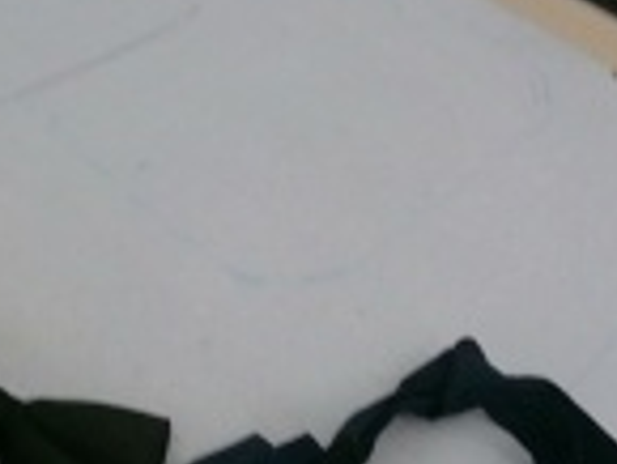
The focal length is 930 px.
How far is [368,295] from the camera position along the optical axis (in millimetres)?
288

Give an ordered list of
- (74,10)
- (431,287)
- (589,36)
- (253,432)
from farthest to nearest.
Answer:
(589,36) → (74,10) → (431,287) → (253,432)

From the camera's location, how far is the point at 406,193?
1.066 ft

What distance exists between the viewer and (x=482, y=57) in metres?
0.39

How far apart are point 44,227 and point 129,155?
0.04 m

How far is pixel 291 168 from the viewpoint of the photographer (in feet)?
1.06

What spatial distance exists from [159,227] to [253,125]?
6.4 centimetres

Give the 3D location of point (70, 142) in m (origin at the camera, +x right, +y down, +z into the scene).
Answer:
(-0.082, -0.031, 0.313)

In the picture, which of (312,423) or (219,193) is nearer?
(312,423)

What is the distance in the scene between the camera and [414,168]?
336 millimetres

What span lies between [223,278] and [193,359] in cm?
3.3

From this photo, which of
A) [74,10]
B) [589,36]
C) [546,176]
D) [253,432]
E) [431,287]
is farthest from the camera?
[589,36]

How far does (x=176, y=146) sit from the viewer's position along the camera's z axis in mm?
320

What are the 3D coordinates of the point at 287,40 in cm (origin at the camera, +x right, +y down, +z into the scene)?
(-1.0, -7.6, 37.7)

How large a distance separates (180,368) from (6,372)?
48 mm

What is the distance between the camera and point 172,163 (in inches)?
12.37

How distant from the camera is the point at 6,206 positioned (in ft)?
0.94

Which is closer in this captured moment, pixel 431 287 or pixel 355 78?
pixel 431 287

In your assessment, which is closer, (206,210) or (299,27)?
(206,210)

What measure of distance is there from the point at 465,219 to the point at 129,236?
0.11 m

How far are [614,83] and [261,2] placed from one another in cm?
14.6

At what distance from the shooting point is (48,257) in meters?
0.27

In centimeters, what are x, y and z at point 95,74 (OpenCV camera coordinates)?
(-7.9, -5.8, 34.2)
